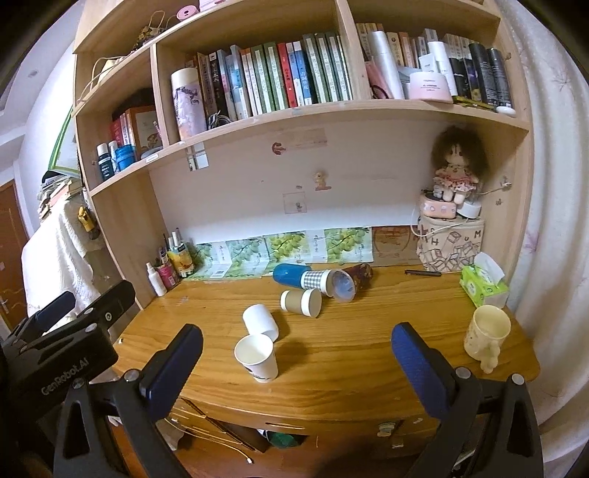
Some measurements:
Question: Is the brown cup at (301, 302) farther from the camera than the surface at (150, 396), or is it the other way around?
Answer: the brown cup at (301, 302)

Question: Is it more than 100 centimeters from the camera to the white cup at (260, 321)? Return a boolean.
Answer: false

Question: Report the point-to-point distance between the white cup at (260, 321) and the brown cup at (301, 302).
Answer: ~10.4 centimeters

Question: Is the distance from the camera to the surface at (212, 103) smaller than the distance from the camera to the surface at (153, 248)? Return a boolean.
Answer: true

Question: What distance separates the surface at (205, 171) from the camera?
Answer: ~69.0 centimeters

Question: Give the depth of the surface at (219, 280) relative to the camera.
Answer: ~76.9 centimeters

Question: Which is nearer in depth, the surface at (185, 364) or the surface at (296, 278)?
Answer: the surface at (185, 364)

